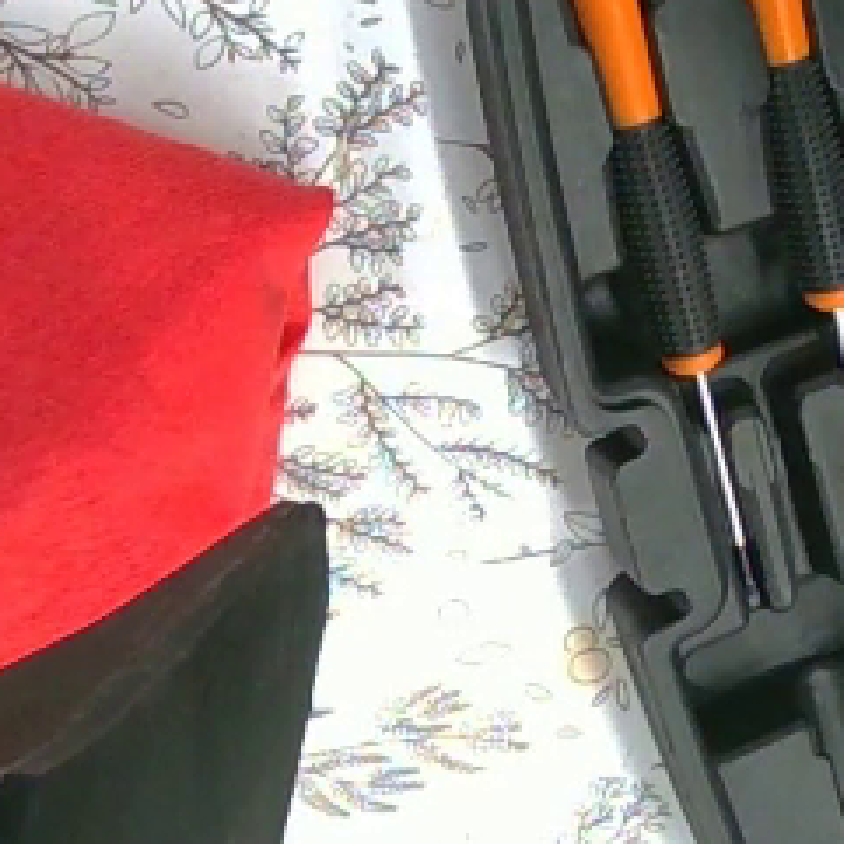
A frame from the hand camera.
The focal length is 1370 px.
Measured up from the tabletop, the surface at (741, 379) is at 0.020 m.
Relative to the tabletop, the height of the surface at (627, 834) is 0.000 m.
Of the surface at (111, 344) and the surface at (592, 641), the surface at (592, 641) is lower.
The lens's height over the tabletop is 0.245 m.
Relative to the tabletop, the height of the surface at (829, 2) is 0.023 m.
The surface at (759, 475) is 0.024 m above the tabletop.
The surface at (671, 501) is 0.030 m above the tabletop.
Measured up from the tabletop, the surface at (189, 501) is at 0.028 m.
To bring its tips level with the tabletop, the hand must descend 0.110 m.
